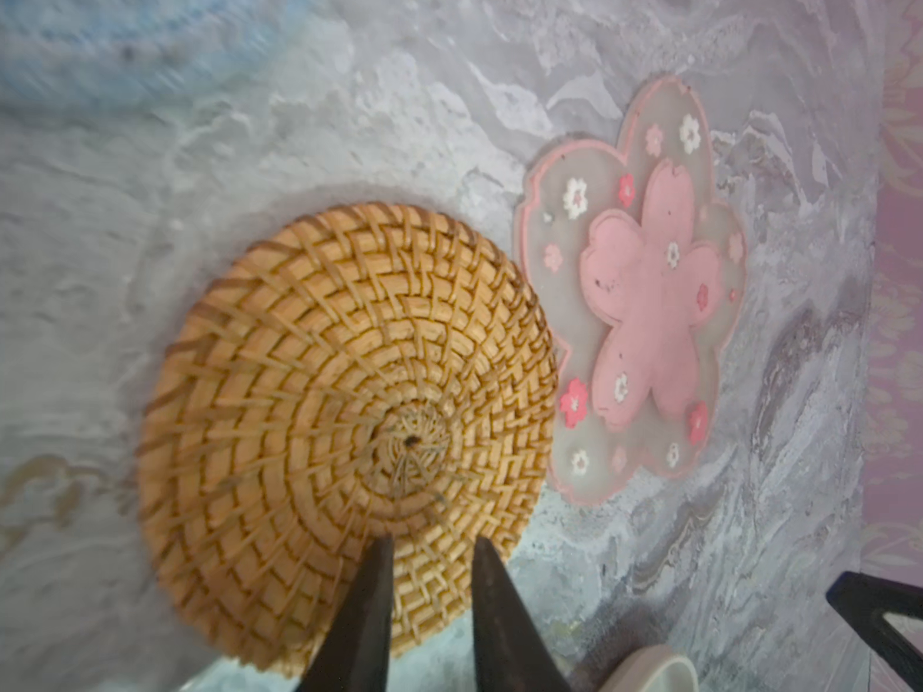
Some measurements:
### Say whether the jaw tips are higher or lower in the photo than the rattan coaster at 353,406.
Lower.

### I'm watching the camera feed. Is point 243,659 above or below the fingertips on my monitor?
Below.

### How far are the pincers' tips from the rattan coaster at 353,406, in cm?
3.9 cm.

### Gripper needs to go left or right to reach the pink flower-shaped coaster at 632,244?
Right.

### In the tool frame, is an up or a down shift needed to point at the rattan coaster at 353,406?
Up.

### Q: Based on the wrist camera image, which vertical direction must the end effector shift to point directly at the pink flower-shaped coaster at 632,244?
Up.

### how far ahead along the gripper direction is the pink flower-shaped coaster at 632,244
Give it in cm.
8.3 cm.

